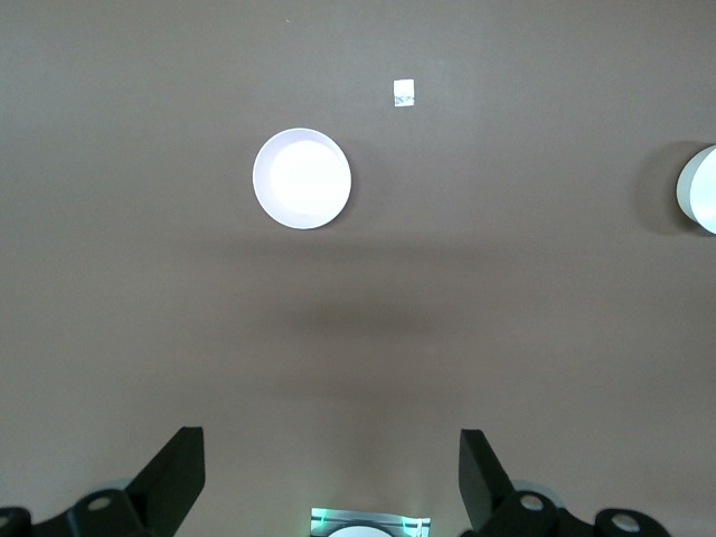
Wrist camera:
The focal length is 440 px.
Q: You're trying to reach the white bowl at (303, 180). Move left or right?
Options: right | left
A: left
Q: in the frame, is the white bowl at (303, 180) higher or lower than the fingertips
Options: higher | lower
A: higher
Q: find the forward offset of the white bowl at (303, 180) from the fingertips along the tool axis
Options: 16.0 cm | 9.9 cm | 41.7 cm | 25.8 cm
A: 41.7 cm
